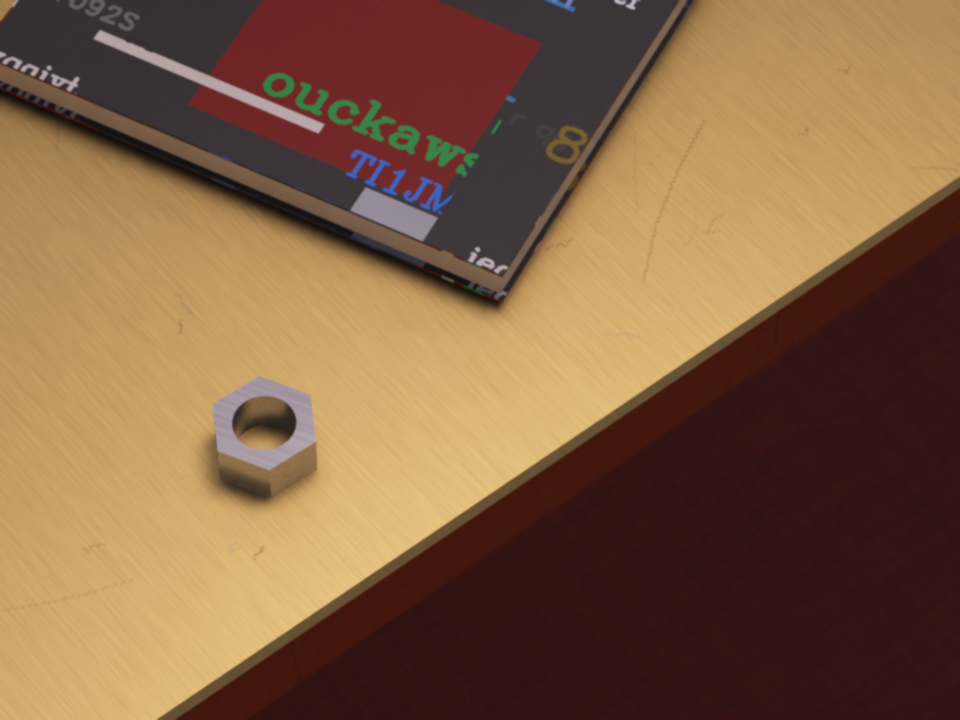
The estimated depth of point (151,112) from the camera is 1141 mm.
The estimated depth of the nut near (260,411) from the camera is 1096 mm.
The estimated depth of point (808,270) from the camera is 1132 mm.
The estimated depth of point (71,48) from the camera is 1154 mm.
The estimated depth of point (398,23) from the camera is 1160 mm.
